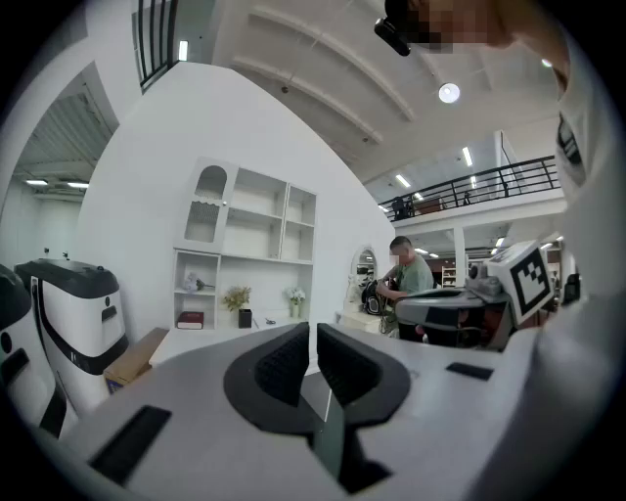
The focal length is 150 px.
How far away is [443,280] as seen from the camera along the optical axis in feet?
16.22

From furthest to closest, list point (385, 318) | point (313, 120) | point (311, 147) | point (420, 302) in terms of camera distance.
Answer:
point (313, 120) → point (311, 147) → point (385, 318) → point (420, 302)

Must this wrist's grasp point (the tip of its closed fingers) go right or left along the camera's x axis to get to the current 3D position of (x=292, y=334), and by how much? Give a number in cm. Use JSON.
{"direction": "left", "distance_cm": 2.1}

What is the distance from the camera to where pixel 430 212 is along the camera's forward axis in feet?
12.08

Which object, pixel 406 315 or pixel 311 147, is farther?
pixel 311 147

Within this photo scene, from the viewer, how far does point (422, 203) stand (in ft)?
13.03

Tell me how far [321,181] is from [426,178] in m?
5.09

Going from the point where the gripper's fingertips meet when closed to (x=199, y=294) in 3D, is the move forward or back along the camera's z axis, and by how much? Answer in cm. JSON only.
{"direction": "forward", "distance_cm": 64.5}

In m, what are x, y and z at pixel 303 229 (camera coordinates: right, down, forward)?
(-0.081, -0.198, 1.330)

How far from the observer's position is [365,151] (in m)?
4.75

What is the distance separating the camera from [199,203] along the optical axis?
77.9cm

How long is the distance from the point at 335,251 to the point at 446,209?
4.08 meters

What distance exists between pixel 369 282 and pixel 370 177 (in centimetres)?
437.2

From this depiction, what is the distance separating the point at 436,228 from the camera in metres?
3.51

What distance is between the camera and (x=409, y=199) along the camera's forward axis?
14.602 feet

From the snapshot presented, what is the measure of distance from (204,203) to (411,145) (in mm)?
5474

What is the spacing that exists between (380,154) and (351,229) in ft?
14.35

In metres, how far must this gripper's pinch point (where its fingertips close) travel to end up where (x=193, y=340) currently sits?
0.94

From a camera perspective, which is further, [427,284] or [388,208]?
[388,208]

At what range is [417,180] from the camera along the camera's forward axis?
14.611ft

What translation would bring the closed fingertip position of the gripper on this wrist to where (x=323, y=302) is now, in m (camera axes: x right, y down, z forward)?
(0.109, 0.512, 1.447)

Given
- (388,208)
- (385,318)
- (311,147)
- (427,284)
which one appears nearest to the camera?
(427,284)

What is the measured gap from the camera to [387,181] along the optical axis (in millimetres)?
4843

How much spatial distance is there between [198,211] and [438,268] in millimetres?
7948

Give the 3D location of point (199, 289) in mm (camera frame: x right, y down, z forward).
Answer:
(-722, 242, 790)

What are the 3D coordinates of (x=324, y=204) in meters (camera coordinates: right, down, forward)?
(0.135, -0.535, 1.658)

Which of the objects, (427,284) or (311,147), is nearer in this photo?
(427,284)
